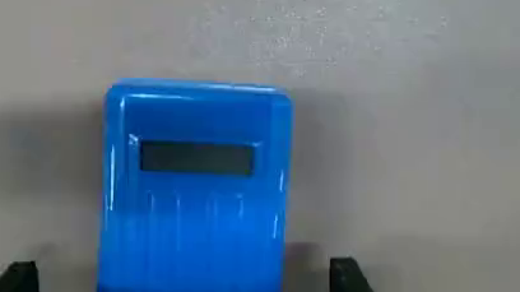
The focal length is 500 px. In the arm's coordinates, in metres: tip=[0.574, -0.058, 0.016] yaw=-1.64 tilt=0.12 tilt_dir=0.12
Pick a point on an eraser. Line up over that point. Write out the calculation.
Eraser: pixel (194, 241)
Where the gripper would land: (188, 263)
Error right in the image ≈ 0.003 m
Error up in the image ≈ 0.014 m
Image right, in the arm's axes = (cos(yaw), sin(yaw)) = (cos(-1.64), sin(-1.64)) = (-0.069, -0.998)
Image up, in the arm's axes = (-sin(yaw), cos(yaw)) = (0.998, -0.069)
Move = error right × image right + error up × image up = 0.003 × (-0.069, -0.998) + 0.014 × (0.998, -0.069) = (0.014, -0.004) m
Target = tip + move = (0.574, -0.058) + (0.014, -0.004) = (0.588, -0.062) m
Length of the move = √(0.014² + (-0.004)²) = 0.015 m
Already lined up (within 0.02 m)? 0.015 < 0.02, so yes
